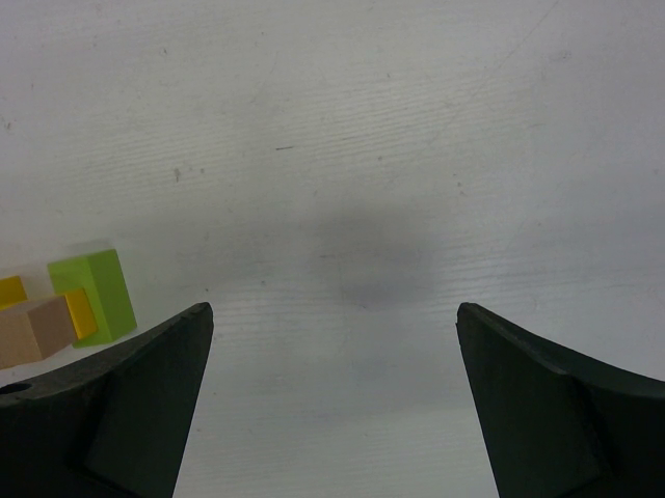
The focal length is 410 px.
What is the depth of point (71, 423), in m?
0.070
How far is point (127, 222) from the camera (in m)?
0.232
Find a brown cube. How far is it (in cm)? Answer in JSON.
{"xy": [35, 327], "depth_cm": 18.6}
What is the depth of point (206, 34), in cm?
21.0
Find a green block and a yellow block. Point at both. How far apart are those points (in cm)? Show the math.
Green block: pixel (96, 272), depth ≈ 21.8 cm
Yellow block: pixel (84, 321), depth ≈ 21.0 cm
Difference across the image ≈ 2.5 cm
Depth difference = 21.8 - 21.0 = 0.8 cm
Straight-line distance = √(difference across the image² + depth difference²) = √(2.5² + 0.8²) = 2.6 cm
